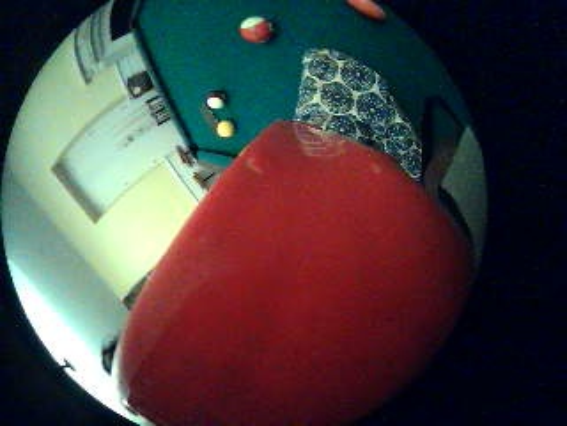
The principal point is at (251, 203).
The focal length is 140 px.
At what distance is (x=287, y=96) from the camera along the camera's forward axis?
22.7 cm

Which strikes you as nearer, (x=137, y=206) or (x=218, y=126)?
(x=218, y=126)

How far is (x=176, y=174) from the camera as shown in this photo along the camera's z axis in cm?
231.3

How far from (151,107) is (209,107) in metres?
2.31

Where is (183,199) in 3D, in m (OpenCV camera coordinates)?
(-1.262, -0.078, 2.387)

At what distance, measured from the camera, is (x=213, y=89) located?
35.2 centimetres

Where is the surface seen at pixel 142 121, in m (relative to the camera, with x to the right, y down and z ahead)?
(-1.918, -1.452, 1.761)

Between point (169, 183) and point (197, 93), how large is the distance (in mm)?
2282

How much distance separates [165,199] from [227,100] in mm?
2447

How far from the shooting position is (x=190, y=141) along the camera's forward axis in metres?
0.82

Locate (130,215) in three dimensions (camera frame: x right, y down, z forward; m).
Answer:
(-2.253, 0.220, 2.011)

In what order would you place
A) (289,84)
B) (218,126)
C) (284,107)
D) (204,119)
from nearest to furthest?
(289,84) < (284,107) < (218,126) < (204,119)

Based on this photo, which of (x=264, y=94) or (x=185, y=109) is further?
(x=185, y=109)

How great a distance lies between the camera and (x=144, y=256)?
2.11 m

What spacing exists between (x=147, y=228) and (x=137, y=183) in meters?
0.85

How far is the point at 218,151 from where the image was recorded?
2.083ft

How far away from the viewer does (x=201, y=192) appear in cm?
249.9

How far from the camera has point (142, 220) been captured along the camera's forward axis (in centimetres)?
210.9

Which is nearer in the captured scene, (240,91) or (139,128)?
(240,91)

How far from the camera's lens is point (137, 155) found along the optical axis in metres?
1.92

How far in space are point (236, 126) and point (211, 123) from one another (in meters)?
0.15

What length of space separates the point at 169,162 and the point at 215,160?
7.128ft

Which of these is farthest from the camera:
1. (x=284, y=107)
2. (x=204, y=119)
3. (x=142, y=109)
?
(x=142, y=109)
